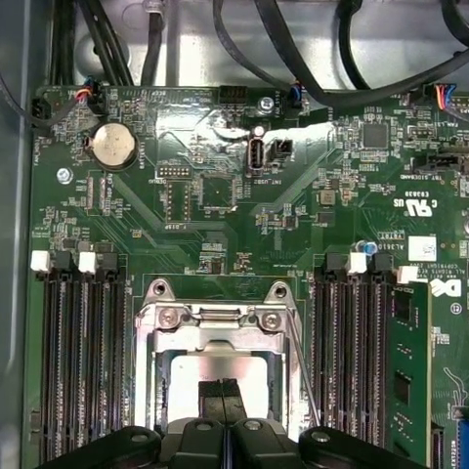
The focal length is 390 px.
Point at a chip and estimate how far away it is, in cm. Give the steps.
Position in the image: (373, 132)
Endpoints: (362, 135), (388, 135)
Size in pixels = 388 - 362 = 26 px
True size ≈ 1.2 cm
Depth = focal length × true size / size in pixels = 390 × 1.2 / 26 = 18.0 cm
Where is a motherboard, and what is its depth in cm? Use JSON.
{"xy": [236, 207], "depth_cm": 18.2}
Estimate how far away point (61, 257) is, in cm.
16.4
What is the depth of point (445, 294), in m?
0.18
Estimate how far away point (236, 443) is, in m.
0.10
